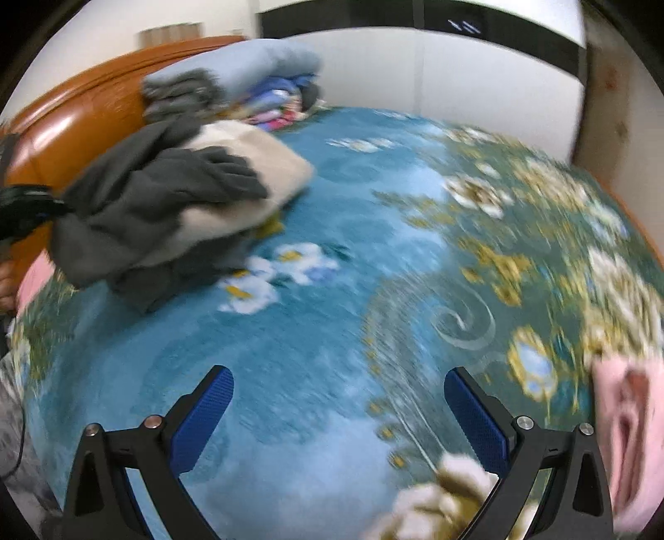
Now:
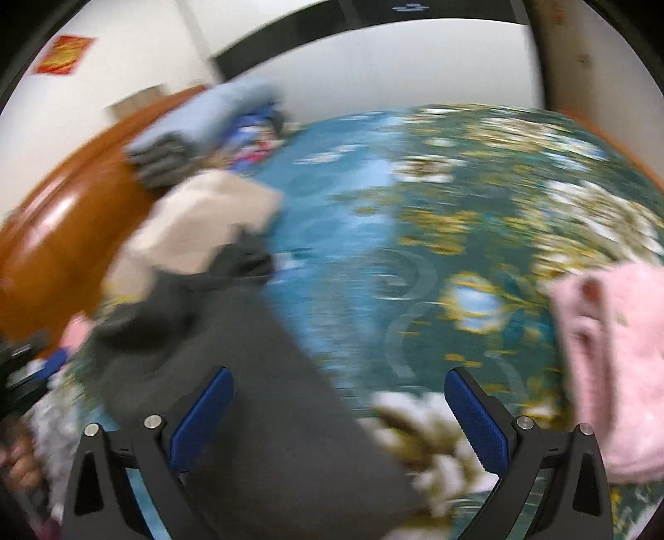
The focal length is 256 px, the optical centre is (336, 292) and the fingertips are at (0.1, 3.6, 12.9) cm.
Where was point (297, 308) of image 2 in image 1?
[344, 328]
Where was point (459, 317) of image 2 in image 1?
[523, 378]
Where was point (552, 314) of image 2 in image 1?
[595, 391]
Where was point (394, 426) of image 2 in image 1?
[454, 492]
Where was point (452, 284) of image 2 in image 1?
[517, 340]
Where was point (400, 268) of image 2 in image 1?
[462, 305]
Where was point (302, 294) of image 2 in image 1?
[351, 310]
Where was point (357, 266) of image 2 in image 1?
[416, 291]
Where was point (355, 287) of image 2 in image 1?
[415, 317]
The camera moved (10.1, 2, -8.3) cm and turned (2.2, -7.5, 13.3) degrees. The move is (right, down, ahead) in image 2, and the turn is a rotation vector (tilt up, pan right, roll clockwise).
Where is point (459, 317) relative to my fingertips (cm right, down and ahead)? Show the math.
Same point in image 1: (523, 378)
Lens distortion: too large to triangulate
Depth by eye: about 25.5 cm
Right of the camera: about 13.4 cm
Down from the camera: about 2.7 cm
Offset = (right, down, depth) - fingertips = (13.4, 2.7, 25.5) - (0.1, 3.6, 12.9) = (13.3, -0.9, 12.6) cm
If I closed now, would that point be between the fingertips? no
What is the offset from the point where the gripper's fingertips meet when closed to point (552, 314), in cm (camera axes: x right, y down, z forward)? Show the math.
Same point in image 1: (595, 391)
Lens distortion: too large to triangulate
Depth by eye: about 20.7 cm
Right of the camera: about 24.0 cm
Down from the camera: about 2.4 cm
Offset = (right, down, depth) - fingertips = (24.0, 2.4, 20.7) - (0.1, 3.6, 12.9) = (23.9, -1.2, 7.8) cm
If I closed now, would that point be between the fingertips? no
